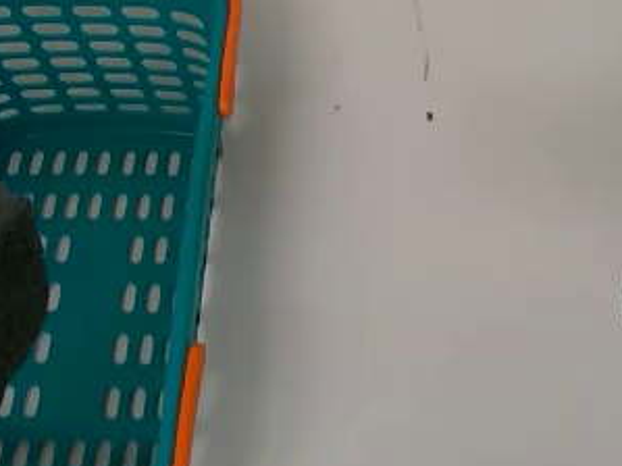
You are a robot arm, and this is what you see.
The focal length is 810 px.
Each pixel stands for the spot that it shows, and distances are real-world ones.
The distance of the spot at pixel (292, 450) from the spot at pixel (427, 48) is about 10 inches.
From the viewpoint of this photo, the spot at pixel (292, 450) is 17 inches away.
The distance between the camera and the spot at pixel (229, 242) comes out to 19 inches.
The spot at pixel (171, 450) and the spot at pixel (558, 92) are 12 inches apart.
The straight-line distance between the spot at pixel (80, 194) and the spot at pixel (313, 294) is 11 inches.
The spot at pixel (427, 48) sits 20 inches from the camera.
Along the camera's viewing axis, the spot at pixel (80, 194) is 26 inches out.
